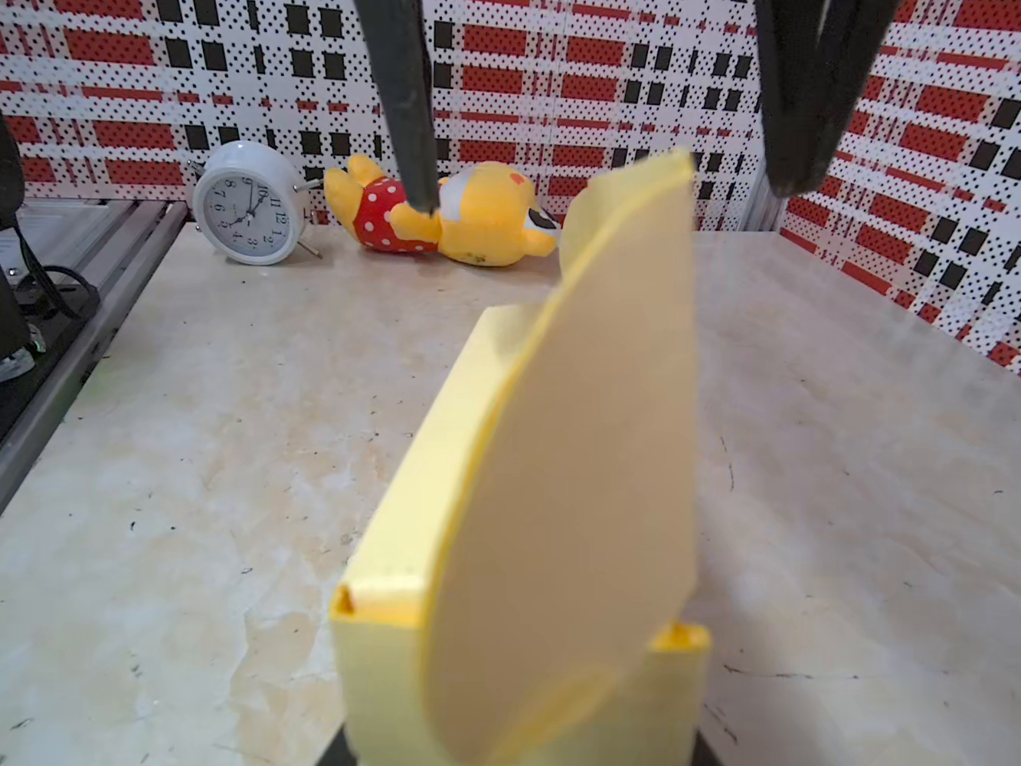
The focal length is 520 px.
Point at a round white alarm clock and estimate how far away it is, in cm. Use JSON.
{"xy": [247, 189], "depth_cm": 42.5}
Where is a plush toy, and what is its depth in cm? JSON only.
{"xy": [488, 225], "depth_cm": 44.4}
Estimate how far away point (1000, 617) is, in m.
0.25
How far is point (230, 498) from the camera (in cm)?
25.5
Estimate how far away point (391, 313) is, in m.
0.42
